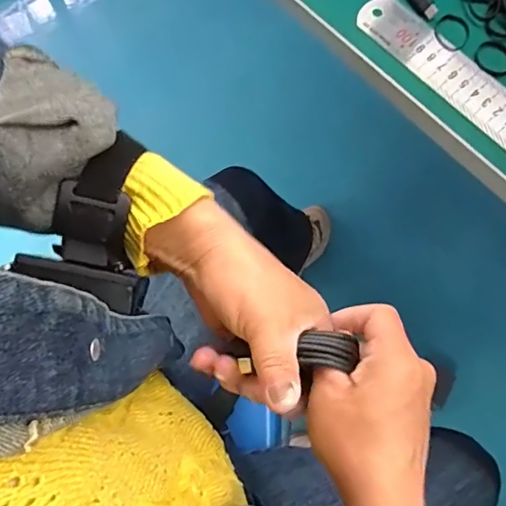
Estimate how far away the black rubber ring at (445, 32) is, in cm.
34.7
